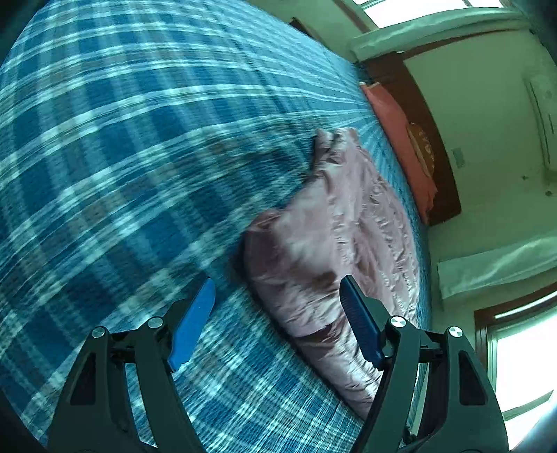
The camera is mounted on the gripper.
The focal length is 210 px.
(1) Checking: how far is the plaid bed near (104, 156) from my camera right now?
Solution: Around 89 mm
(2) Need the closer of the point at (220, 96) and the point at (304, 90) to the camera.
Solution: The point at (220, 96)
(3) Between the point at (270, 105) and the point at (458, 263), which is further from where the shot was taken?
Solution: The point at (458, 263)
(4) what depth is the point at (425, 289) at
Solution: Around 844 mm
(5) If you measured straight from the point at (425, 289) to the plaid bed near (104, 156) with a ruler, what would you get?
Solution: Around 1160 mm
(6) Along the viewing direction, how far away is the point at (244, 46)?
Solution: Around 222 mm
(7) How far is the point at (293, 86) from where the picture was taken?
Solution: Around 289 mm
(8) Give me the direct distance from the point at (220, 96) to the point at (244, 46).
Solution: Around 144 mm
